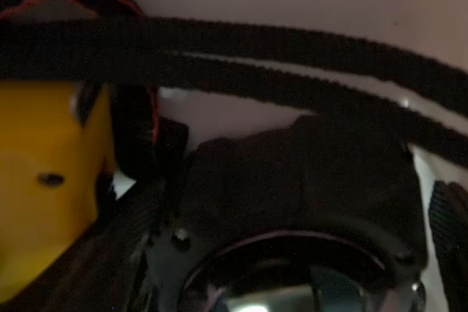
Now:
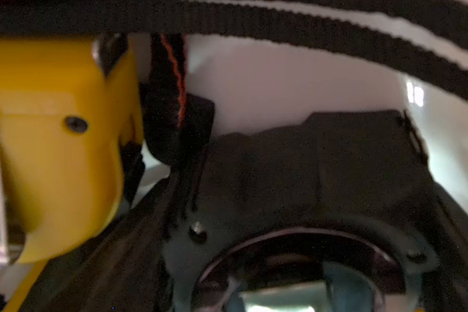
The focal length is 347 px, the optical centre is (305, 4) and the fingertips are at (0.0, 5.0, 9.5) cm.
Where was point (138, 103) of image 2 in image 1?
[110, 129]
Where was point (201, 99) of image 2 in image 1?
[175, 122]
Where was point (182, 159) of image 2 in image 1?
[162, 167]
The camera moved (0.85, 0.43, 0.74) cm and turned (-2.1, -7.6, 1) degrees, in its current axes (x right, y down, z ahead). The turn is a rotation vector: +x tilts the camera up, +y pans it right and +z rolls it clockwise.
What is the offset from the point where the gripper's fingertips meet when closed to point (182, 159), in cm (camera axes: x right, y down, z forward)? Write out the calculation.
Same point in image 1: (162, 167)
Lens distortion: small
Without the rotation = (162, 167) rotated by (2.1, 7.6, -1) degrees = (218, 147)
Disparity in x = 218 - 182 = 36 px
Pixels from centre = 218 - 305 = -87 px
Depth = (focal length · move right - pixels from centre · move ahead) / disparity = (347 · 0.85 - (-87) · 0.74) / 36 = (294.95 - (-64.38)) / 36 = 359.33 / 36 = 10.0 cm
Right of the camera ≈ -3.5 cm
Down from the camera ≈ 4.2 cm
Offset = (right, down, depth) - fingertips = (-3.5, 4.2, 10.0) - (0.0, 5.0, 9.5) = (-3.5, -0.8, 0.5) cm
Between the fingers? maybe
